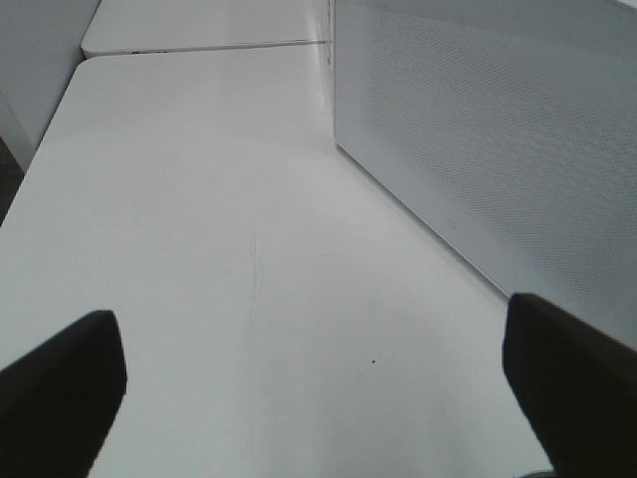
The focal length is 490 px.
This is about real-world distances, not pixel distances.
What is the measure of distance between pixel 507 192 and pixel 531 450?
0.178m

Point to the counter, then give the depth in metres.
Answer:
[199, 249], 0.468 metres

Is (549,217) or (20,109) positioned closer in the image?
(549,217)

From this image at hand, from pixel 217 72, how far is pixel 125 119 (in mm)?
141

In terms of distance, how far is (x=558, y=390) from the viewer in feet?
0.325

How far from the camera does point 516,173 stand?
34.2cm

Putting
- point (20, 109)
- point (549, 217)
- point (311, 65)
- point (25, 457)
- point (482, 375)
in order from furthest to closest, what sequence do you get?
point (311, 65)
point (20, 109)
point (482, 375)
point (549, 217)
point (25, 457)

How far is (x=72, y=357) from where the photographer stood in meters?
0.097

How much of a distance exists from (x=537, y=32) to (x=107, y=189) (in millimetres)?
434

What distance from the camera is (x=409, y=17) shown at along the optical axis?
1.210 feet

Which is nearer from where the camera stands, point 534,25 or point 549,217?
point 534,25

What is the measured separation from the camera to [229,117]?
606 mm

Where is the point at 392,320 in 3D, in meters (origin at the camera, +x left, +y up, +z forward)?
(-0.063, -0.085, 0.408)

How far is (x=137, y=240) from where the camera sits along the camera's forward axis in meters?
0.479

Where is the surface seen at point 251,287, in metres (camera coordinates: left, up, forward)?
(0.058, -0.062, 0.437)

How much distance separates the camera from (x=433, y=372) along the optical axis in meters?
0.376

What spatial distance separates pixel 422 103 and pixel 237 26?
1.516 feet

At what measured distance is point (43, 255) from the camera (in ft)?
1.545
